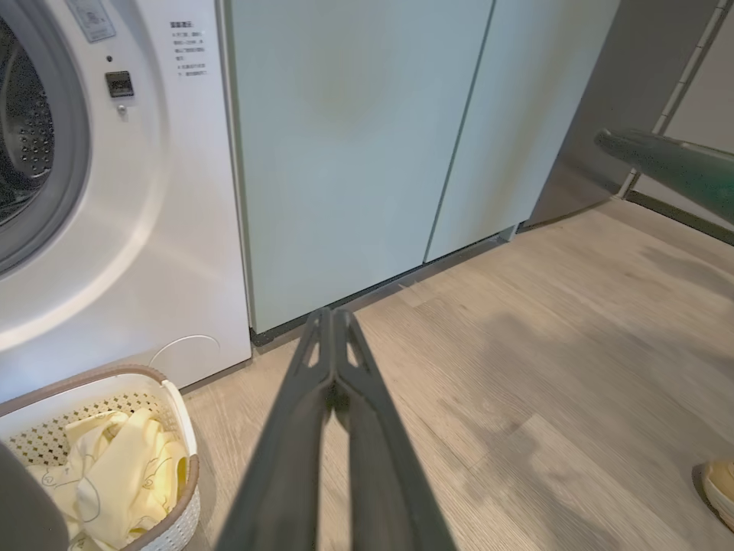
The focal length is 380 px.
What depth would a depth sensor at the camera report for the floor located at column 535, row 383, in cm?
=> ~74 cm
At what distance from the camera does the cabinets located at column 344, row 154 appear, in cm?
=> ~52 cm
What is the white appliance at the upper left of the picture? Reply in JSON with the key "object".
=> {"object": "front-loading washing machine"}
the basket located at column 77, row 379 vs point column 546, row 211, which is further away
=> Point column 546, row 211
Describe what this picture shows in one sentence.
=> A gripper points down over a pale wood-look floor, with a white front-loading washing machine, a basket of light yellow fabric and pale blue-green cabinets nearby.
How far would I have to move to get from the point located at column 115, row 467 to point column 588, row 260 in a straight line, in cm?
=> ~119 cm
